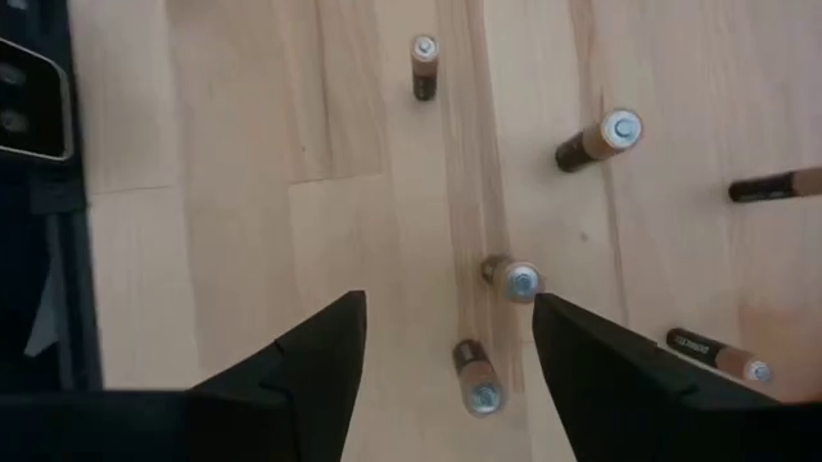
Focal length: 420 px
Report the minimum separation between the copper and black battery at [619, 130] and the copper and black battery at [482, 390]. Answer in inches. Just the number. 3.0
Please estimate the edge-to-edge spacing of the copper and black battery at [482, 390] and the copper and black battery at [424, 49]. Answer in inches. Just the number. 4.0
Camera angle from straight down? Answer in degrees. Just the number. 2
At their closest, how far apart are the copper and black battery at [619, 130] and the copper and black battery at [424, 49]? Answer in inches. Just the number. 2.1
